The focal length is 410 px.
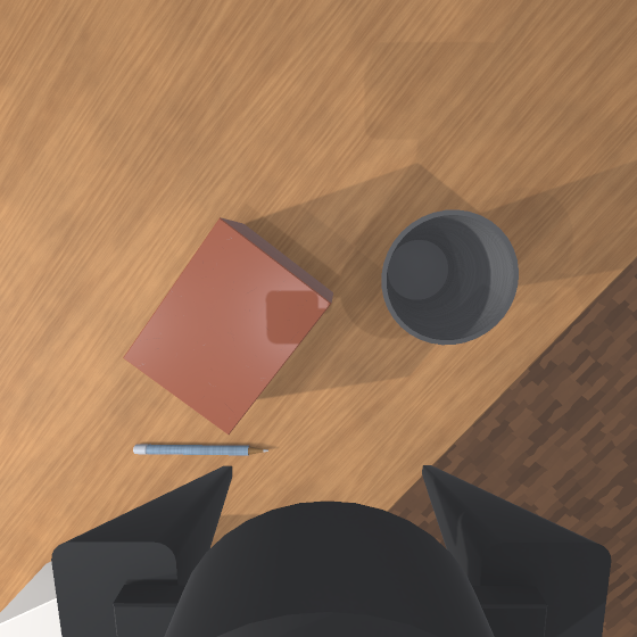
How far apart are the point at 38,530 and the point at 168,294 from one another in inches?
12.56

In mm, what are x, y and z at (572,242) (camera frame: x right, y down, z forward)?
(211, -63, 338)

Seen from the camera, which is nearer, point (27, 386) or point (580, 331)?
point (27, 386)

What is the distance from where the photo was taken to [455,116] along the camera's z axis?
326 millimetres

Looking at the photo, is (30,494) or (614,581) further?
(614,581)

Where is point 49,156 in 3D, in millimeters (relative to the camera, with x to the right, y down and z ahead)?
(-232, -140, 349)

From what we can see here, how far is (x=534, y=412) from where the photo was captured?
1175 millimetres

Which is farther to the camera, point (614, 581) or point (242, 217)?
point (614, 581)

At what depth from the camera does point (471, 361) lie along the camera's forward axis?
0.36 metres

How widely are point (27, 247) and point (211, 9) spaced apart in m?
0.26

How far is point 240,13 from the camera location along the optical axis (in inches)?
12.68

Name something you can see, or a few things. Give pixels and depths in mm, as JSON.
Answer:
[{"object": "pen", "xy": [196, 449], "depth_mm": 379}, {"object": "cup", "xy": [449, 276], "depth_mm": 338}, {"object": "box", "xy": [229, 323], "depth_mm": 292}]

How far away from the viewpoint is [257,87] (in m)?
0.33

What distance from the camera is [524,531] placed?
97 millimetres

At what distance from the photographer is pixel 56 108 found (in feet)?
1.12

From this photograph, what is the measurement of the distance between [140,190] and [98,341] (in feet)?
0.47

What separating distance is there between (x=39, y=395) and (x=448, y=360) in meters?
0.39

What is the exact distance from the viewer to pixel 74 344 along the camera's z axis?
377 mm
